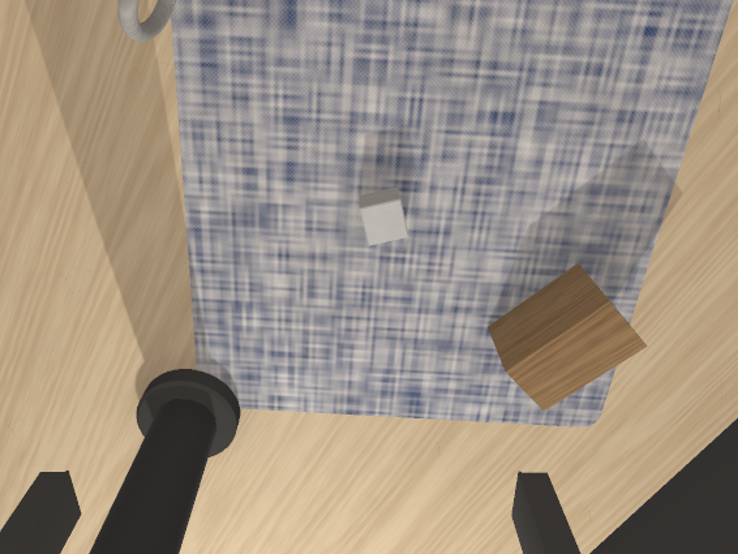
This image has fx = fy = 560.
I'd like the distance from the camera to the block seen at [382, 217]. Give it in cm. A rough figure will do. Number only. 40
Find the distance between the spot at pixel [223, 240] and the camera. Give it in cm. A rough figure will do. Number only. 44
Estimate, in the real 3D scene, the distance from the block seen at [382, 217] to the spot at pixel [171, 204]. Give it in cm. A rough figure will do. Number only. 16
Is the camera more than 60 centimeters away from the spot at pixel [494, 133]? Reply YES or NO. NO.
How far away from the viewer does the spot at pixel [394, 299] sit? Give it in cm. A rough figure will do. Number only. 47
